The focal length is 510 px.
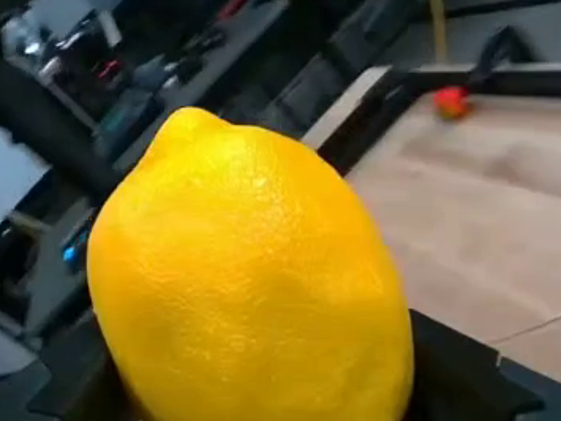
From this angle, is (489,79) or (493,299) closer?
(493,299)

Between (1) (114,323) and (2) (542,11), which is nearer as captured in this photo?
(1) (114,323)

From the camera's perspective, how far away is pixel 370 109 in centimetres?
71.2

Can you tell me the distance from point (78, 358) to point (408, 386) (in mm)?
50

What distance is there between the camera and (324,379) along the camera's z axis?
0.071 metres

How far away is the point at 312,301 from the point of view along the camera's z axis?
0.235 feet

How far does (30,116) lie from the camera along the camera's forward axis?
1.680 feet

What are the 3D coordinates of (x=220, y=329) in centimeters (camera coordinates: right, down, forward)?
(-0.8, 1.6, 6.9)

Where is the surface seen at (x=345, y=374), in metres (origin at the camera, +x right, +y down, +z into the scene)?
(0.009, 0.023, 0.072)

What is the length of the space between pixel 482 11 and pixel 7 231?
2.869 metres

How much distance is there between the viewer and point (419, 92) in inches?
26.60

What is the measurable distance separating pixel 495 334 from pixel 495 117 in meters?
0.255

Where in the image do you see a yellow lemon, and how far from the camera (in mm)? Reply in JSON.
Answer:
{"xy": [245, 309], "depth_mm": 70}

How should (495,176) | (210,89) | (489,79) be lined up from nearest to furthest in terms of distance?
(495,176), (489,79), (210,89)

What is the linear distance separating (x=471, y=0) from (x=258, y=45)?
226.8cm

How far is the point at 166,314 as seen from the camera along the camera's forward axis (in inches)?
2.78

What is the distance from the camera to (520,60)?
1.873 feet

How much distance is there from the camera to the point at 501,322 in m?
0.377
